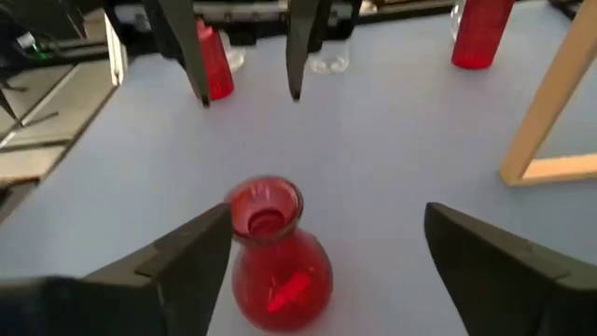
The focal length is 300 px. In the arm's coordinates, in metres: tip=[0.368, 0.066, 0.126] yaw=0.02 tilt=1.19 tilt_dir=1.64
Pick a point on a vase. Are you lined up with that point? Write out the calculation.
Vase: at (278, 266)
Spot straight below the gripper: below the image
Gap right in the image: about -0.028 m
Gap up in the image: about 0.014 m
Image right, in the arm's axes = (cos(yaw), sin(yaw)) = (cos(0.02), sin(0.02)) = (1.000, 0.020)
Image up, in the arm's axes = (-sin(yaw), cos(yaw)) = (-0.020, 1.000)
Move = gap right * image right + gap up * image up = -0.028 * (1.000, 0.020) + 0.014 * (-0.020, 1.000) = (-0.028, 0.013) m
New position = tip + move = (0.368, 0.066) + (-0.028, 0.013) = (0.340, 0.079) m
Length of the move = sqrt((-0.028)^2 + 0.013^2) = 0.031 m
Lined up (within 0.02 m)? 0.031 >= 0.02, so no
